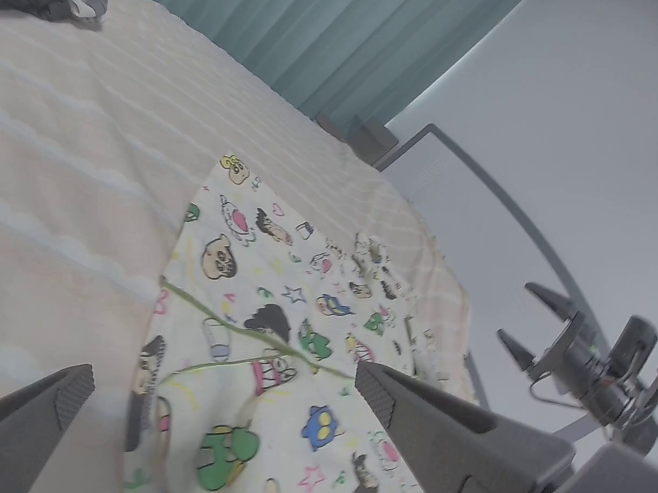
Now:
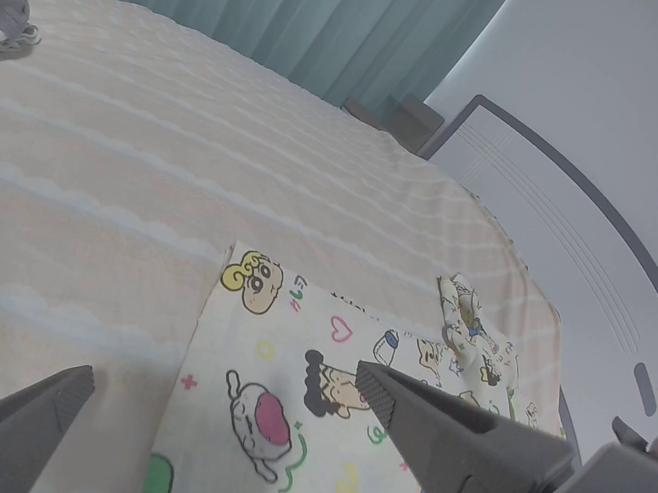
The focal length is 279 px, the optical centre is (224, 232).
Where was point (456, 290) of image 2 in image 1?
[368, 240]
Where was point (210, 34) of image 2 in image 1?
[211, 37]
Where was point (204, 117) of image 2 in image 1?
[209, 97]
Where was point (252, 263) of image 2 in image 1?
[234, 161]
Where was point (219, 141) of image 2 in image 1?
[218, 112]
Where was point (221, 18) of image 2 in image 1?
[223, 26]
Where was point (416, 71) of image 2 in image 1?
[382, 98]
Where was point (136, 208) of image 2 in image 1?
[178, 126]
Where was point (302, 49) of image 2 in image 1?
[287, 64]
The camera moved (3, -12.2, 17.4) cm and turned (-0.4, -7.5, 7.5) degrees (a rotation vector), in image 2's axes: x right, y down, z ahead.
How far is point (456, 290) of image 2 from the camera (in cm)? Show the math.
Same point in image 1: (368, 240)
Lens distortion: too large to triangulate
Depth ≈ 34.7 cm
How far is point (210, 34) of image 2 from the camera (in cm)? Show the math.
Same point in image 1: (211, 37)
Lens distortion: too large to triangulate
Depth ≈ 105.6 cm
